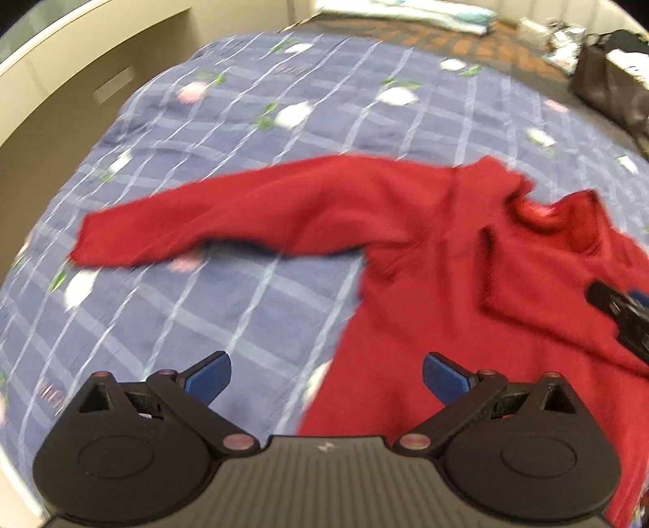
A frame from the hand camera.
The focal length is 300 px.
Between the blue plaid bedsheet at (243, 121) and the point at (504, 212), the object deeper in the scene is the blue plaid bedsheet at (243, 121).
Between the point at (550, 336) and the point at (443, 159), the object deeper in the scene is the point at (443, 159).
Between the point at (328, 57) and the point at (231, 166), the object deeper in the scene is the point at (328, 57).
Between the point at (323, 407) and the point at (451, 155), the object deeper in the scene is the point at (451, 155).
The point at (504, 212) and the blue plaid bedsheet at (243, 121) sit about 36.7 centimeters from each other.
